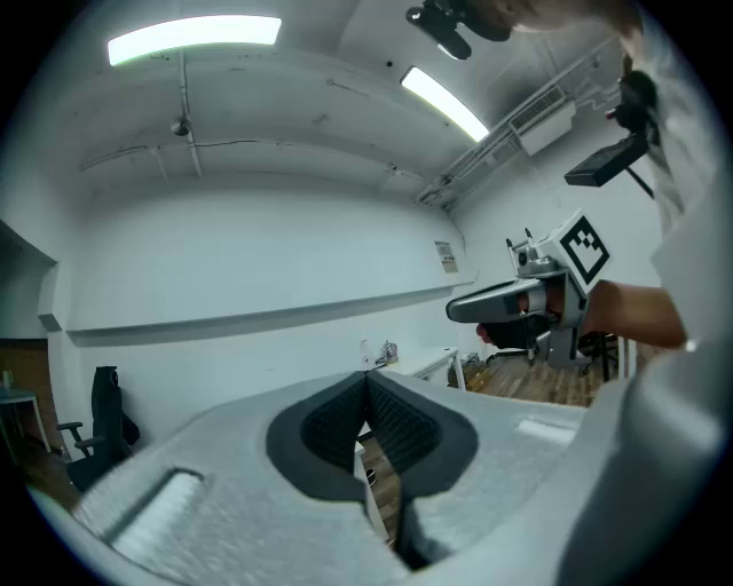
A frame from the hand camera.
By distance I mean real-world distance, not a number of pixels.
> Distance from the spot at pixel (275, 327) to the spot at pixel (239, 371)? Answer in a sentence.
The distance separating the spot at pixel (239, 371) and the spot at pixel (275, 327) is roughly 1.6 feet.
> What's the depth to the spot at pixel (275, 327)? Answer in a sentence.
From where the picture was taken, the spot at pixel (275, 327) is about 4.6 feet away.
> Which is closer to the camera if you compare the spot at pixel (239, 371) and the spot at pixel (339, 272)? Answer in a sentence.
Between the spot at pixel (239, 371) and the spot at pixel (339, 272), the one more in the foreground is the spot at pixel (239, 371).
